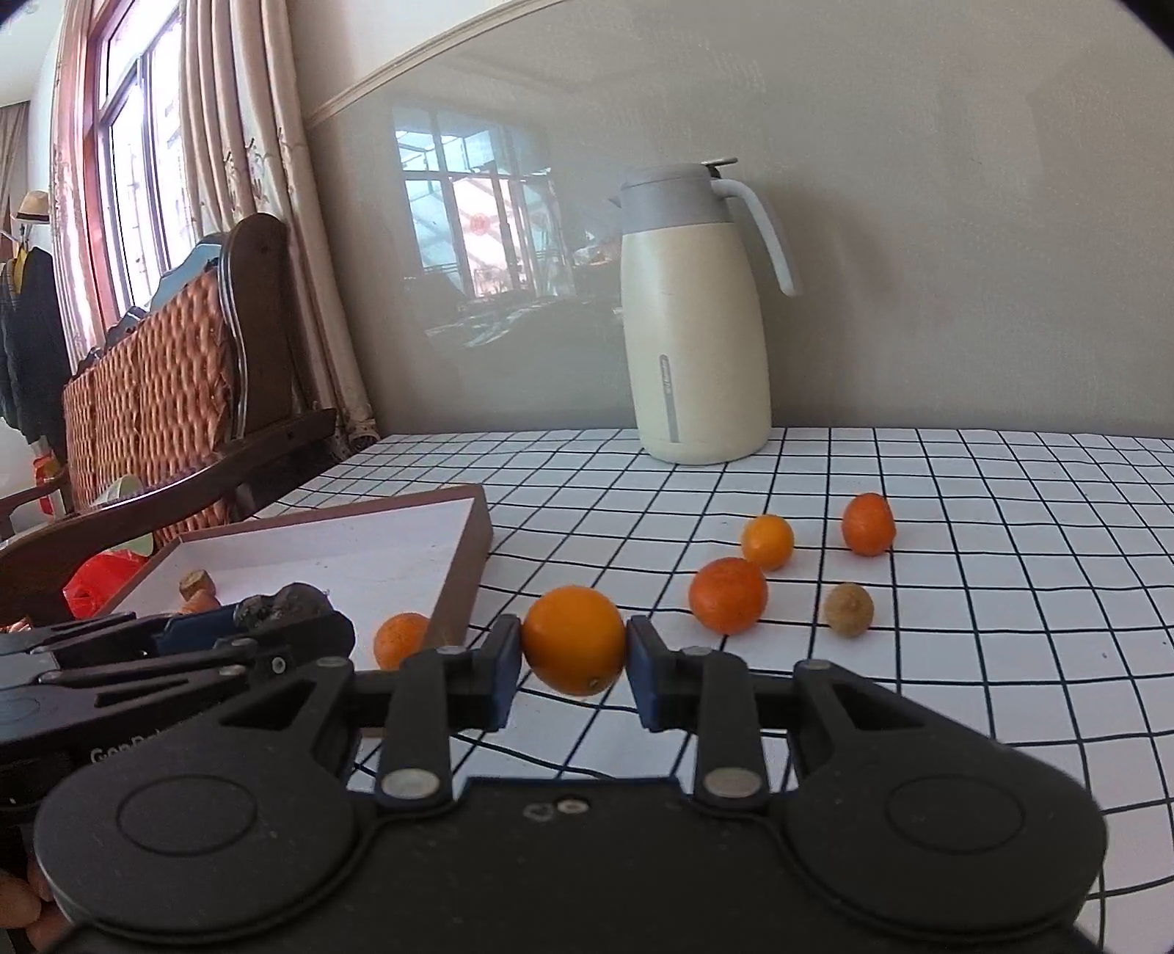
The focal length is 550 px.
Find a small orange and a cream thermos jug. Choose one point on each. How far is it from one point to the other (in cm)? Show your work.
Small orange: pixel (727, 591), depth ≈ 26.3 cm
Cream thermos jug: pixel (695, 336), depth ≈ 43.7 cm
Difference in the image plane ≈ 18.3 cm
Depth difference = 43.7 − 26.3 = 17.4 cm
Total distance = √(difference in the image plane² + depth difference²) = √(18.3² + 17.4²) = 25.3 cm
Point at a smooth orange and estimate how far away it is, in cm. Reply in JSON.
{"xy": [870, 528], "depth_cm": 29.5}
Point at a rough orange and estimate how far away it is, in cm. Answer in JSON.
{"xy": [401, 634], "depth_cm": 27.0}
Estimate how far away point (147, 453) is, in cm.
85.8
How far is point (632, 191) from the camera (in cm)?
41.7
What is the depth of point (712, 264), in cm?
41.6
